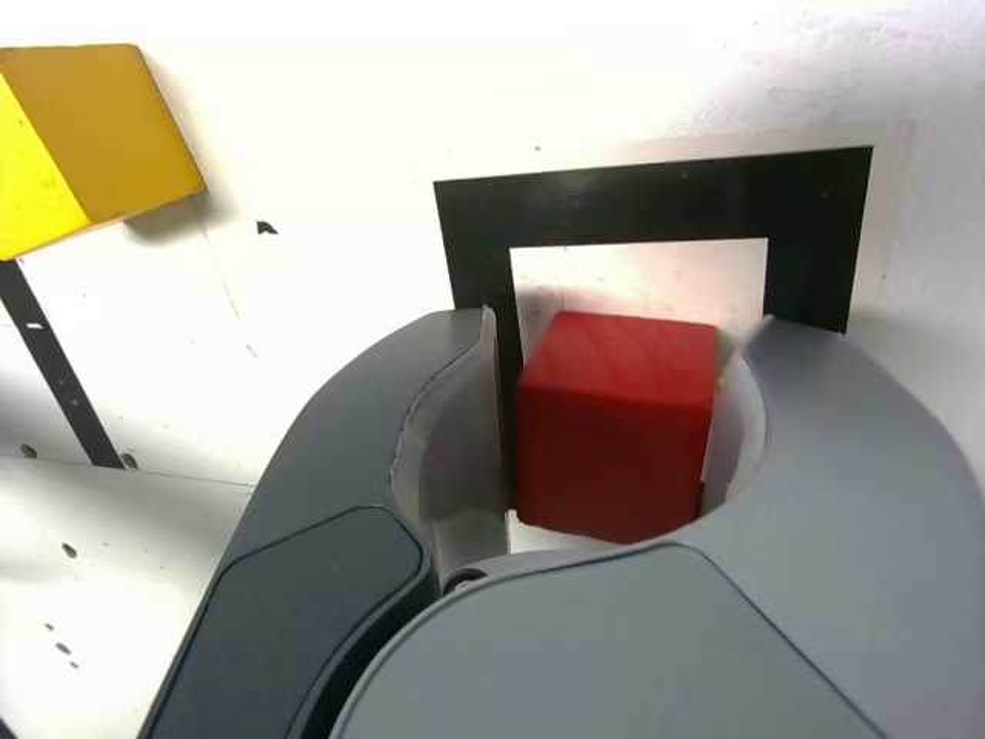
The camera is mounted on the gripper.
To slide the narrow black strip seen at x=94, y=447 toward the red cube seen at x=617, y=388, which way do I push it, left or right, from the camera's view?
right
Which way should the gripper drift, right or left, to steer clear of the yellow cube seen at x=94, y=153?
right
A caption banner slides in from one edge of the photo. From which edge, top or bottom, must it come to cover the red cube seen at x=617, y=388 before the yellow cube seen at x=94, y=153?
bottom
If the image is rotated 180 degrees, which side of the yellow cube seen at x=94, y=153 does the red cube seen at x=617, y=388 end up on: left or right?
left
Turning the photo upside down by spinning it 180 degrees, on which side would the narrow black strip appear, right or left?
right
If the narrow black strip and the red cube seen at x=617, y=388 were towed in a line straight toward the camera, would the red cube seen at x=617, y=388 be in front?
yes
